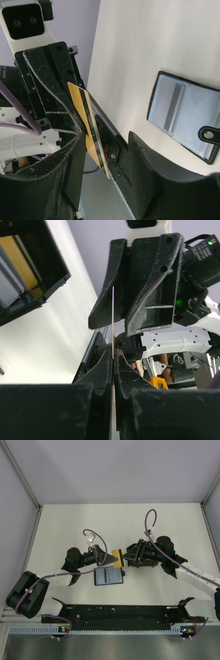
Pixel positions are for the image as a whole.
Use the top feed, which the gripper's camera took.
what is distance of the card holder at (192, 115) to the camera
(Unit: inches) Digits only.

10.7

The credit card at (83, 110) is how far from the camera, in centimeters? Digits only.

16.1

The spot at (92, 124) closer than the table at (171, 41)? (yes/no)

yes

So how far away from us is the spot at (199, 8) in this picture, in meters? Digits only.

0.269

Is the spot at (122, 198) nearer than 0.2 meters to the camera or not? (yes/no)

no

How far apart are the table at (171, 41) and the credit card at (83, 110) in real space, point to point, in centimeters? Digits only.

24.1

